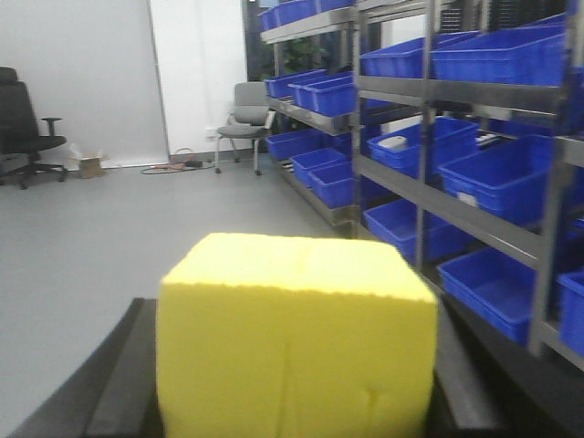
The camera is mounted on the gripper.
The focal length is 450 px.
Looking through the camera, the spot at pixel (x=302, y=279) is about 3.1 inches away.
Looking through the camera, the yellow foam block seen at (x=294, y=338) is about 3.0 inches away.
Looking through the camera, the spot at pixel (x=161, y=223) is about 119.6 inches away.
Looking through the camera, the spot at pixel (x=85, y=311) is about 80.4 inches away.
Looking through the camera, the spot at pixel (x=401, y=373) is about 3.1 inches away.
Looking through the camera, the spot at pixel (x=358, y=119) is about 91.2 inches away.
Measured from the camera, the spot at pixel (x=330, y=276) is 3.2 inches away.
